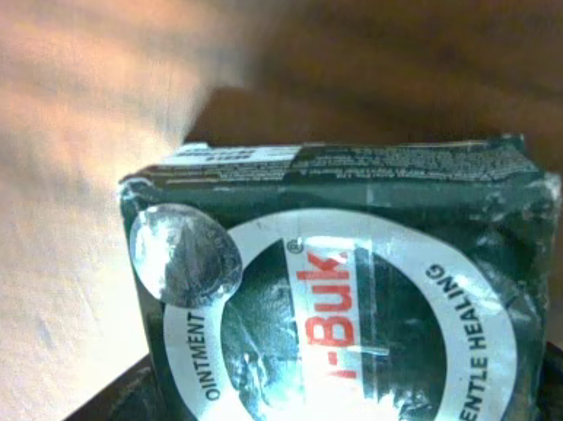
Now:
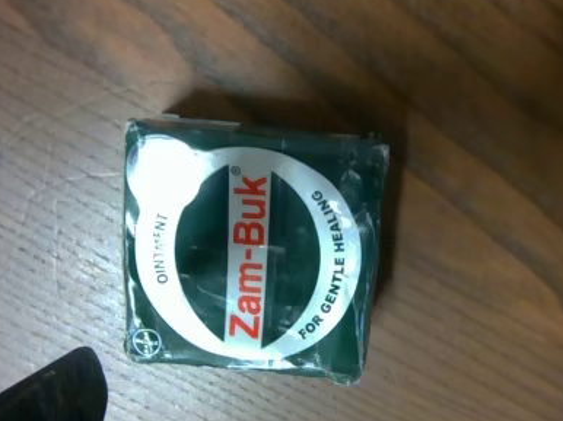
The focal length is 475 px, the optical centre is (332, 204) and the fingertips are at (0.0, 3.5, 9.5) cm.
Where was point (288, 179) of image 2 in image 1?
[383, 253]
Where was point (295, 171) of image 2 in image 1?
[394, 239]
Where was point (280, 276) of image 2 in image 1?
[385, 386]
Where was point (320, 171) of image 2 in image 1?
[437, 235]
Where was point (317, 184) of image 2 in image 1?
[434, 255]
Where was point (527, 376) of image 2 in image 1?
out of view
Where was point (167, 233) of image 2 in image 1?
[207, 337]
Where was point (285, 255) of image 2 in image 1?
[389, 358]
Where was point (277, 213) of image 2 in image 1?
[371, 301]
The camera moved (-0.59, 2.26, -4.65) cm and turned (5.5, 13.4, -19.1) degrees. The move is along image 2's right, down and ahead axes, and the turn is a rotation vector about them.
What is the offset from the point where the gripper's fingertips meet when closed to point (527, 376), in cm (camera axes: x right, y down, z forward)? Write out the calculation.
Match in image 1: out of view, so can't triangulate
Depth ≈ 15.3 cm
Right of the camera = (x - centre x) · depth / focal length = (527 - 332) · 15.3 / 475 = 6.3 cm
Down from the camera = (y - centre y) · depth / focal length = (376 - 204) · 15.3 / 475 = 5.5 cm
From the fingertips = (right, down, depth) - fingertips = (6.3, 5.5, 15.3) - (0.0, 3.5, 9.5) = (6.3, 2.0, 5.8) cm
Would the fingertips close on that exact spot? no
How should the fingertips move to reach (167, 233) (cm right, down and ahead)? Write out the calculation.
Match in image 1: (207, 337)
Lens distortion: small
Corrected for the turn = (207, 337) rotated by (-5.5, -13.4, 19.1) degrees = (22, 329)
Disparity in x = 22 - 167 = -145 px
Pixels from centre = 22 - 332 = -310 px
Depth = (focal length · move right - pixels from centre · move ahead) / disparity = (475 · (-0.59) - (-310) · (-4.65)) / (-145) = (-280.25 - 1441.5) / (-145) = -1721.75 / (-145) = 11.9 cm
Right of the camera = (x - centre x) · depth / focal length = (167 - 332) · 11.9 / 475 = -4.1 cm
Down from the camera = (y - centre y) · depth / focal length = (233 - 204) · 11.9 / 475 = 0.7 cm
From the fingertips = (right, down, depth) - fingertips = (-4.1, 0.7, 11.9) - (0.0, 3.5, 9.5) = (-4.1, -2.8, 2.4) cm
Would the fingertips close on that exact spot? no
